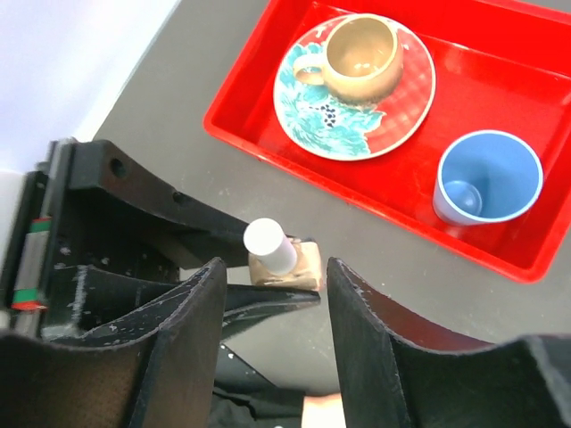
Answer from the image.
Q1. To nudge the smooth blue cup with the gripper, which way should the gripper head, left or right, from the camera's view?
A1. right

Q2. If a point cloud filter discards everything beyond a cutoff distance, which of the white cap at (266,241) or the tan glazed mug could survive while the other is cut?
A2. the white cap

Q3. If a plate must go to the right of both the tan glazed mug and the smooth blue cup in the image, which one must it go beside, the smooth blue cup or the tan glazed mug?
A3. the smooth blue cup

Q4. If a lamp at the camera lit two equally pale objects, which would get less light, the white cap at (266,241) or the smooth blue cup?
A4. the smooth blue cup

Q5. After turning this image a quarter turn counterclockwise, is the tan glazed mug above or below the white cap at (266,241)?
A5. above

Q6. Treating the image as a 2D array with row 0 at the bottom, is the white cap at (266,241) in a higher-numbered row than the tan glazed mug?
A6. no

